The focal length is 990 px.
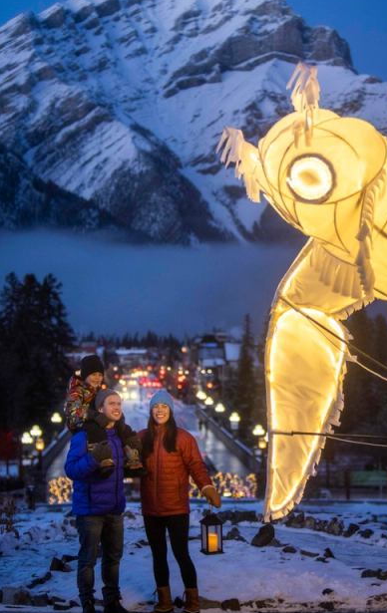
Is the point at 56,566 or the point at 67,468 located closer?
the point at 67,468

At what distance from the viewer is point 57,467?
138ft

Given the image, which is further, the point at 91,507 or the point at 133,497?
the point at 133,497

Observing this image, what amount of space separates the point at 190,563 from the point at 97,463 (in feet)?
3.56

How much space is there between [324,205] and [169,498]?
2.57 m

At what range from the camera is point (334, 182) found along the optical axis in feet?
24.9

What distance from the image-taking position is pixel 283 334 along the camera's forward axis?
9.35 m

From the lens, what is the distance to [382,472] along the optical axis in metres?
30.7

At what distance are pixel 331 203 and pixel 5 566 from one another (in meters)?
5.02

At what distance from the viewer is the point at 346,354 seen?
30.4ft

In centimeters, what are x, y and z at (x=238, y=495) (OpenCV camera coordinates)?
(122, 511, 2668)

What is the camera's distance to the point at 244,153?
8.30 metres

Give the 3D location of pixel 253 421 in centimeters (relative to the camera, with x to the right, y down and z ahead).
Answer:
(328, 622, 5358)

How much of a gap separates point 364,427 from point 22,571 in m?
34.3

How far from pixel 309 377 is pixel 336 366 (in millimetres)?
273

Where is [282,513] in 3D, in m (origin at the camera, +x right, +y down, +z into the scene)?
(0.81, 1.87, 8.94)

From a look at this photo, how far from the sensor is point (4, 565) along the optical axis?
9.99 m

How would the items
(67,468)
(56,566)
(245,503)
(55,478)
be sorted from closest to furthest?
1. (67,468)
2. (56,566)
3. (245,503)
4. (55,478)

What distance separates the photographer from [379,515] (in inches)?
671

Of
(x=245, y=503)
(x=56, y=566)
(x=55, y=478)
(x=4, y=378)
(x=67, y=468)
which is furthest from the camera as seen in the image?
(x=4, y=378)

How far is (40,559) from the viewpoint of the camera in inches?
404

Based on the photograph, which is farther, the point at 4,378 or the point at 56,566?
the point at 4,378

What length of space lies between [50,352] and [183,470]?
62863 mm
